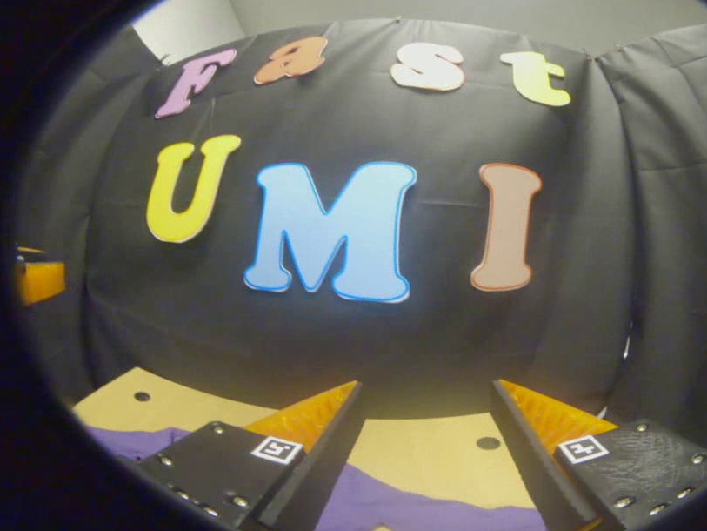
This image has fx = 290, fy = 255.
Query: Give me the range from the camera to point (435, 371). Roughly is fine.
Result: About 58 centimeters
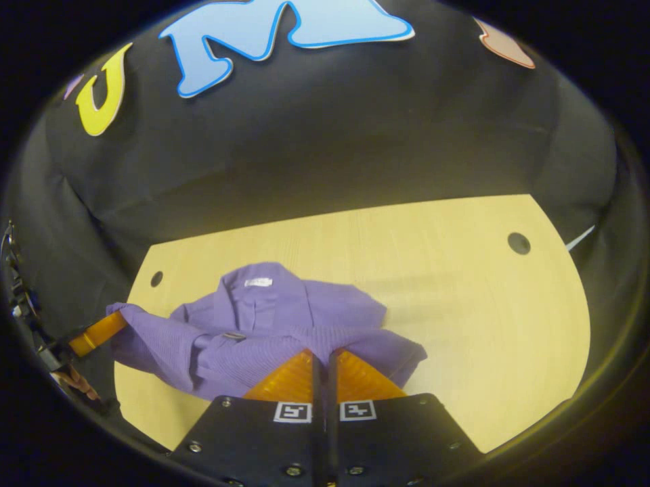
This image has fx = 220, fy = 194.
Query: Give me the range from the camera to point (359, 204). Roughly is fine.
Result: About 44 centimeters
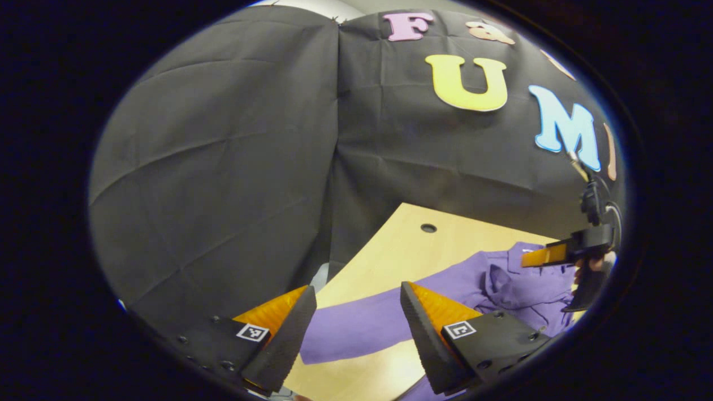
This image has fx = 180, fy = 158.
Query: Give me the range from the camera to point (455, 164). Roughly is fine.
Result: About 58 centimeters
